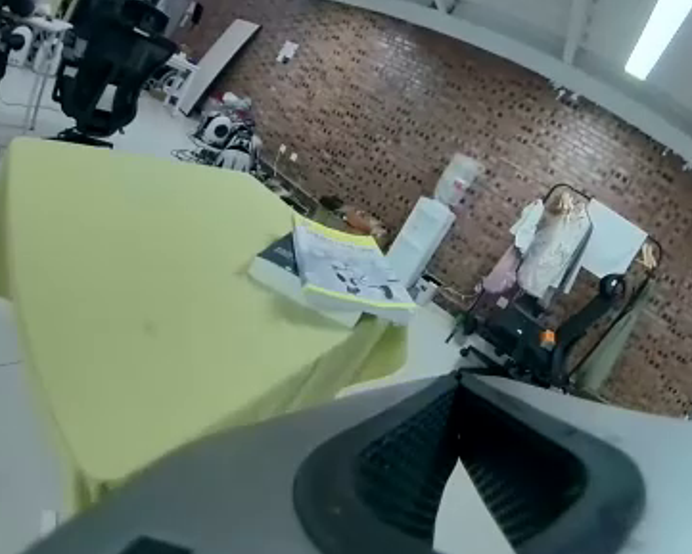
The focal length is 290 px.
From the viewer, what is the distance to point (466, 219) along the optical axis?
8.301ft

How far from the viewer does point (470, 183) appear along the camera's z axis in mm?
2323

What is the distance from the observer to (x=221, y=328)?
1.192ft

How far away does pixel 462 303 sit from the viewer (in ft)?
8.543

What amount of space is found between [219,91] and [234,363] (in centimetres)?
538.2

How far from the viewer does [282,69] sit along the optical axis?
363.6 centimetres

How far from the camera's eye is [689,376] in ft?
4.926

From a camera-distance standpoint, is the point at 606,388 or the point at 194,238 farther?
the point at 606,388

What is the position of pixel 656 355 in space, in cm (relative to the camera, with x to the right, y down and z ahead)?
(279.6, 89.8, 168.9)

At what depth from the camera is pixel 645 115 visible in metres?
1.465

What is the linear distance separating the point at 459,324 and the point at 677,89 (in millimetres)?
3095

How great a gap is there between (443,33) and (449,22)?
0.171 metres

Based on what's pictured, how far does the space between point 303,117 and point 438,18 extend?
6.665 feet

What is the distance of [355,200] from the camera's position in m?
3.140

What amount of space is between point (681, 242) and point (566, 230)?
1.413m

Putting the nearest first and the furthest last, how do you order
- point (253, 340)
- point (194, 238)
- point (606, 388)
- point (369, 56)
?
point (253, 340) → point (194, 238) → point (606, 388) → point (369, 56)

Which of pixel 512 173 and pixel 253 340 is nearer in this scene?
pixel 253 340

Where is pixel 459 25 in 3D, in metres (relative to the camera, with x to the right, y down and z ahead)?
(1.037, -2.788, 2.335)

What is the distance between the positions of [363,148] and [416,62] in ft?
3.811

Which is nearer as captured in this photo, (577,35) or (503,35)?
(577,35)

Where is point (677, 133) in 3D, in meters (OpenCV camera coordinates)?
(2.971, -1.319, 1.301)

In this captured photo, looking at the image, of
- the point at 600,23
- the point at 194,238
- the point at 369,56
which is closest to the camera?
the point at 194,238

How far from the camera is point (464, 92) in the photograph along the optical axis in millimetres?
2400
